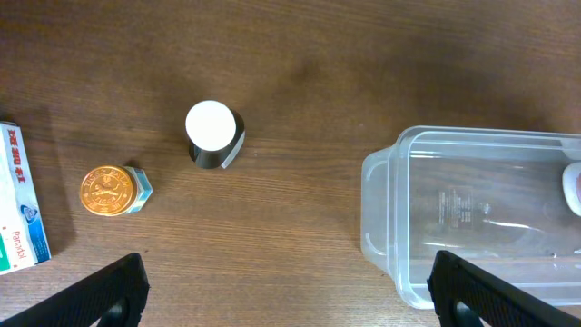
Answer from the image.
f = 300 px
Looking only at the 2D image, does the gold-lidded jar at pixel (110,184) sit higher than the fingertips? yes
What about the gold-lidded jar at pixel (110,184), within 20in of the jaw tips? yes
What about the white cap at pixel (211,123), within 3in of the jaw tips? no
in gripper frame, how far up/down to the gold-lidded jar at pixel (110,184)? 1.6in down
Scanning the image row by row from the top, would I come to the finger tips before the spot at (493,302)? yes
